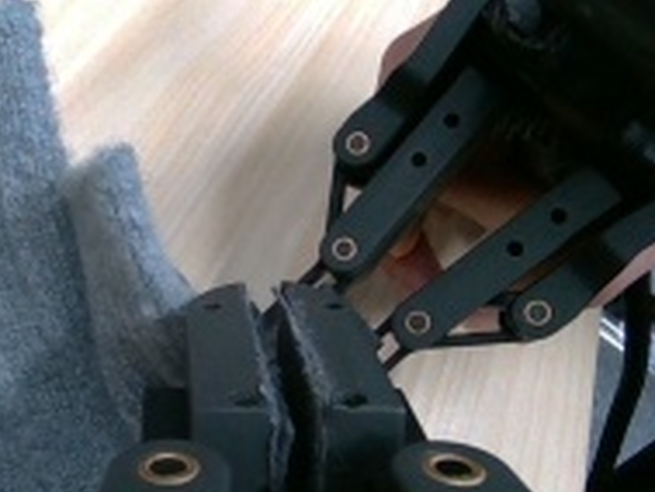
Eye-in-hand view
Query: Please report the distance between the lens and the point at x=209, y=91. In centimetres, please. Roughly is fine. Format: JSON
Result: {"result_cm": 24}
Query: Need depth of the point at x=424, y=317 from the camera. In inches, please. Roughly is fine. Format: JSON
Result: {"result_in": 6}
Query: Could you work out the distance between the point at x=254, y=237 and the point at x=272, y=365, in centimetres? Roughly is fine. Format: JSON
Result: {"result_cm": 12}
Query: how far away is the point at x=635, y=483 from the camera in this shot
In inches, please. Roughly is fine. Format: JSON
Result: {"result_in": 18}
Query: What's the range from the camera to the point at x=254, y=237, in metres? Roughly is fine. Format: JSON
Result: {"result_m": 0.21}
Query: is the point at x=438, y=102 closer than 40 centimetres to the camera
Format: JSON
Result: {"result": true}
